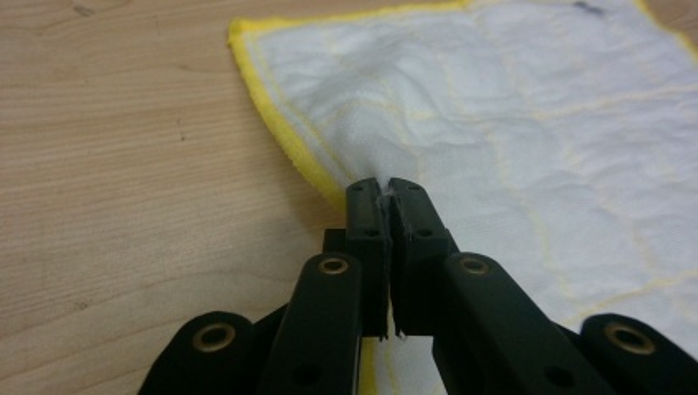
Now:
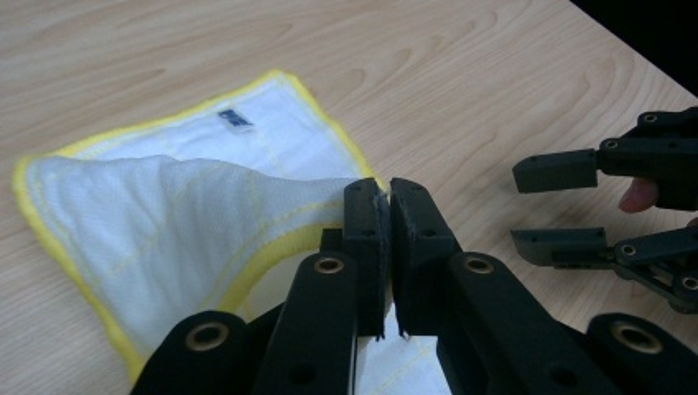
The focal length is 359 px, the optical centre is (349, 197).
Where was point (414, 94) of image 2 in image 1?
out of view
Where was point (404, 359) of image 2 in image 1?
out of view
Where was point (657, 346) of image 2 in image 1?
on the gripper
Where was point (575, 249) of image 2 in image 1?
moved
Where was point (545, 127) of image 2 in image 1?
out of view
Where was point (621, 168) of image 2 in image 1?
moved
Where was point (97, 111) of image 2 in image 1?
out of view
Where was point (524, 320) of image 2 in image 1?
on the gripper
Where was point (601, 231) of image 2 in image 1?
moved
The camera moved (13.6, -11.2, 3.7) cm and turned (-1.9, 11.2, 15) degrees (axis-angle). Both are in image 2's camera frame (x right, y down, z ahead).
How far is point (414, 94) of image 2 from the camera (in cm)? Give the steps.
In image 1: out of view, so can't triangulate
Estimated depth ≈ 25.5 cm
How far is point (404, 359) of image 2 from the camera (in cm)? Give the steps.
In image 1: out of view, so can't triangulate
Estimated depth ≈ 16.7 cm
